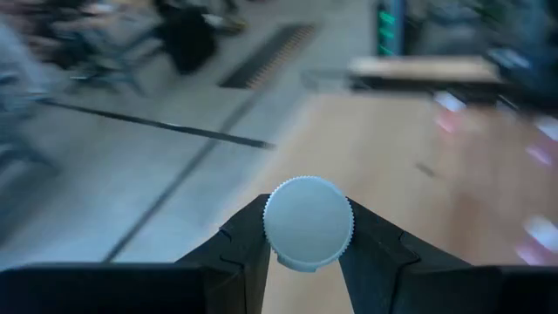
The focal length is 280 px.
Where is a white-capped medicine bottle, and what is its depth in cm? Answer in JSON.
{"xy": [307, 217], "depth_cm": 8.0}
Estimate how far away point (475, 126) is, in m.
0.528
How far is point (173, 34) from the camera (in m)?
2.981
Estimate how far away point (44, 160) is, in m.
2.529
